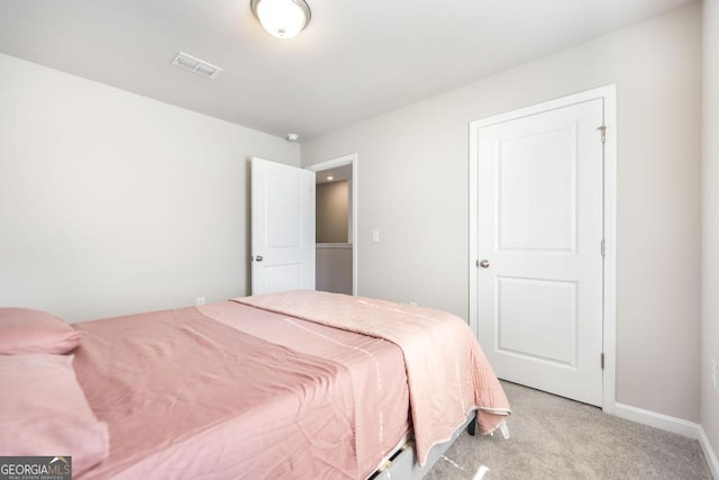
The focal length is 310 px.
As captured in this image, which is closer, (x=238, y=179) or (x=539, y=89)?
(x=539, y=89)

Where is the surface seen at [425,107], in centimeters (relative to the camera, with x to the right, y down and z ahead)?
(61, -124, 289)

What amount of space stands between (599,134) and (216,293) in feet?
11.7

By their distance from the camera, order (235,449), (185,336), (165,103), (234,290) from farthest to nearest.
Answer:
1. (234,290)
2. (165,103)
3. (185,336)
4. (235,449)

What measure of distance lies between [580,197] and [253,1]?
7.65ft

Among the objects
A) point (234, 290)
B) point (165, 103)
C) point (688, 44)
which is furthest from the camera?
point (234, 290)

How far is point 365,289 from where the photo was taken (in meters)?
3.39

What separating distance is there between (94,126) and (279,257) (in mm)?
1971

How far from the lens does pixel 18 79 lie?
2.22 meters

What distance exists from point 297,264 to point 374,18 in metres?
2.65

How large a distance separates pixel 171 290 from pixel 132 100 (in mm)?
1741

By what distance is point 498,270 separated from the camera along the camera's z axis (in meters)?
2.45

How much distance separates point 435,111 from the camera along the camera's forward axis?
9.25 ft

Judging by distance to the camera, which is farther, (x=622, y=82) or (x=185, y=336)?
(x=622, y=82)

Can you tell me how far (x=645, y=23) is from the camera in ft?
6.09

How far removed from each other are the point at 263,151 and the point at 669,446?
4.11m

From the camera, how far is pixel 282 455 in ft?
2.62

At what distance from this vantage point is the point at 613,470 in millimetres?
1458

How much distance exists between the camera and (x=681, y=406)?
1.75 m

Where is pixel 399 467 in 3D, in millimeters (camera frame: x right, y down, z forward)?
(149, 846, 1156)

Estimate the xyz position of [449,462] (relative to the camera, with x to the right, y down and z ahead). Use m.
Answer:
(0.44, 1.08, 1.51)

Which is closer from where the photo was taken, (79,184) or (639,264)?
(639,264)

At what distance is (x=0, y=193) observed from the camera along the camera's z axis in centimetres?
216
